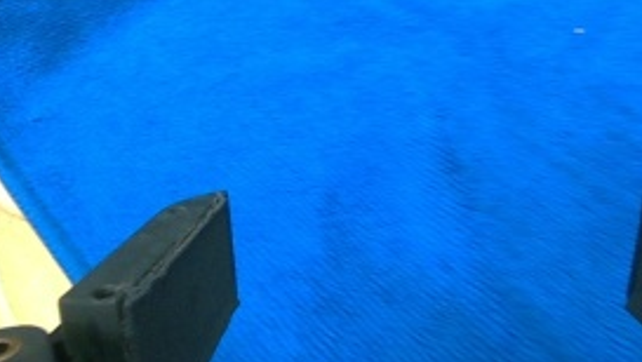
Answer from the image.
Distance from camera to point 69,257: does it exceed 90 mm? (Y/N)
Y
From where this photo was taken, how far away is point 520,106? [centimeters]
16.9 cm
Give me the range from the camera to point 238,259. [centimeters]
15.2 cm
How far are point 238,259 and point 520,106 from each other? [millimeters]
105 mm
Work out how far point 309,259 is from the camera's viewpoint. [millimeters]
148 mm
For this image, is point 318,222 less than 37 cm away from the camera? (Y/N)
Y
